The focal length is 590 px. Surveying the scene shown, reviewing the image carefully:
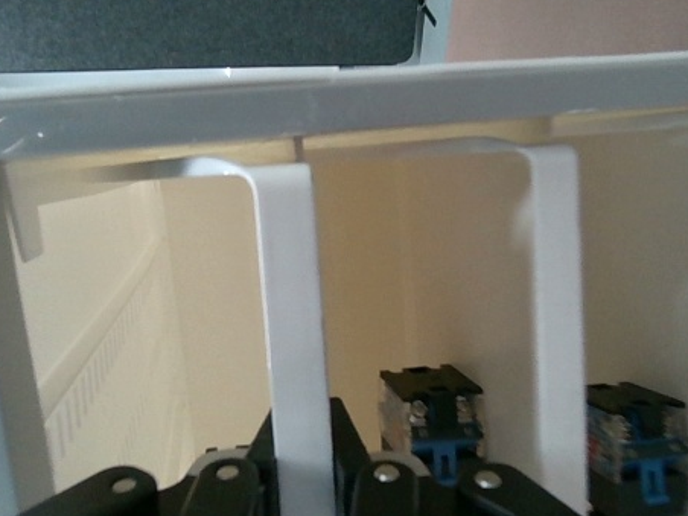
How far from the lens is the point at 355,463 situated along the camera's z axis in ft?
0.43

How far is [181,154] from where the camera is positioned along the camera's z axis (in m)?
0.12

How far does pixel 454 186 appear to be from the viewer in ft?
0.63

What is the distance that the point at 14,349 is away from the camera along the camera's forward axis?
0.13m

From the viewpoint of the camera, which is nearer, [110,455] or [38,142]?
[38,142]

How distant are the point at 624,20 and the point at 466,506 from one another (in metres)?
0.32

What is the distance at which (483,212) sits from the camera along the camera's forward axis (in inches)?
6.76

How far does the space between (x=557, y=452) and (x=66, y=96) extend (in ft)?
0.47

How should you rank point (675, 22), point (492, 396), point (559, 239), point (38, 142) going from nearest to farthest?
point (38, 142)
point (559, 239)
point (492, 396)
point (675, 22)

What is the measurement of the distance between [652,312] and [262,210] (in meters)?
0.16

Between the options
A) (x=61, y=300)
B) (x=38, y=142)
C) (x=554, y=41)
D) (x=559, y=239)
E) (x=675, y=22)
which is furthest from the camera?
(x=554, y=41)

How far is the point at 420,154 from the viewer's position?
140 mm

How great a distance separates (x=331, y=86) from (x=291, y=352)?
5.6 centimetres

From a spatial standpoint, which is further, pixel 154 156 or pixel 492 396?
pixel 492 396

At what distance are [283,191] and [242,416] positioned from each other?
1.030 feet

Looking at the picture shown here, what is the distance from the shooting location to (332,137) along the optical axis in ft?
0.41

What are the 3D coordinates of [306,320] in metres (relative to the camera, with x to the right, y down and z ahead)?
(-0.008, 0.013, 0.126)

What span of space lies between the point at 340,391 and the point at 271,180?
0.536ft

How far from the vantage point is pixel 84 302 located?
19.1 cm

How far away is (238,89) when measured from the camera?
0.12m

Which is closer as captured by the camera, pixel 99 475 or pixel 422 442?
pixel 99 475

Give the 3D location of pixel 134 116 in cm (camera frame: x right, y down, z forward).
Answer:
(-4.0, -2.7, 11.2)

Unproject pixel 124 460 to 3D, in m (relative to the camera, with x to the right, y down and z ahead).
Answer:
(-0.082, 0.076, 0.225)
